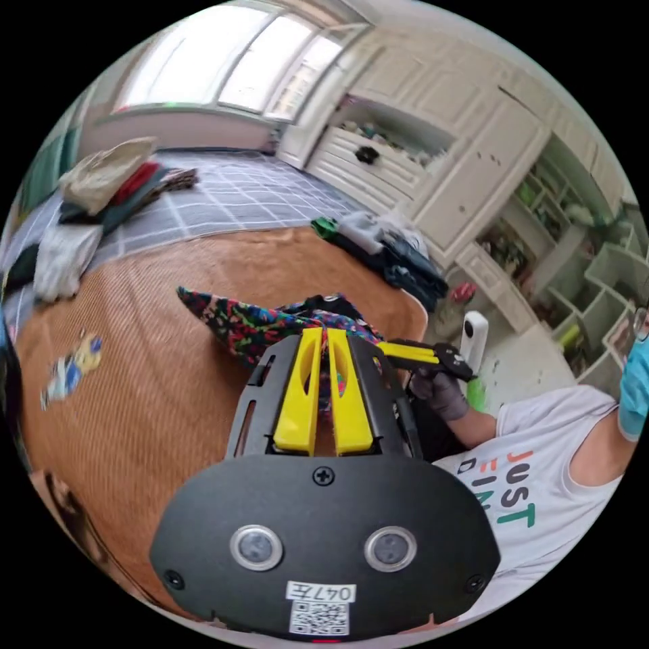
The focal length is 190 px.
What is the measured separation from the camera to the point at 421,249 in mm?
1511

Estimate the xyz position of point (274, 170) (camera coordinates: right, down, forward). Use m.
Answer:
(-0.660, -2.017, 1.853)

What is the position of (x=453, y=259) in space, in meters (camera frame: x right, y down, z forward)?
(1.352, -0.745, 1.686)

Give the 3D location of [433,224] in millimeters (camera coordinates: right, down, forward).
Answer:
(1129, -1114, 1652)

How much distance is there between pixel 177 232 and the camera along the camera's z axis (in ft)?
1.93

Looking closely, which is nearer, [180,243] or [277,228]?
[180,243]

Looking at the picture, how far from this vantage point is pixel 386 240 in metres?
1.17

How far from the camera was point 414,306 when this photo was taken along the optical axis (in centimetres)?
111.3

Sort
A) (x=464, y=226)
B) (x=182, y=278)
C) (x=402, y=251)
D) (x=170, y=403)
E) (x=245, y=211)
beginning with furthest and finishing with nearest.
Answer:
(x=464, y=226) > (x=402, y=251) > (x=245, y=211) > (x=182, y=278) > (x=170, y=403)

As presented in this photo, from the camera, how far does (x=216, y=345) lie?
0.43 meters

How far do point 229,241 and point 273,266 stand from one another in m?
0.24

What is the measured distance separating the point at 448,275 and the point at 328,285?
1.72m

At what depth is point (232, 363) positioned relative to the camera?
16.70 inches

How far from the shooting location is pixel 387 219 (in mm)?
1726

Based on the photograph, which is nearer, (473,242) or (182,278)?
(182,278)

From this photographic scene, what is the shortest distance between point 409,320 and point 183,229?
1.22 m

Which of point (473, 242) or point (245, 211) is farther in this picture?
point (473, 242)

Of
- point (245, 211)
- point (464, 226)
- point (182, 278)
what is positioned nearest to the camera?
point (182, 278)

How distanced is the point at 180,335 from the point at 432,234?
2242 millimetres

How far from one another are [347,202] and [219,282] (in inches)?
82.81

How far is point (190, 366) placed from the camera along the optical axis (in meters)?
0.37

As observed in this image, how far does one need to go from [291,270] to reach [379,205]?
5.826 ft

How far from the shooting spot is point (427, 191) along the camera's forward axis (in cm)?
151.4
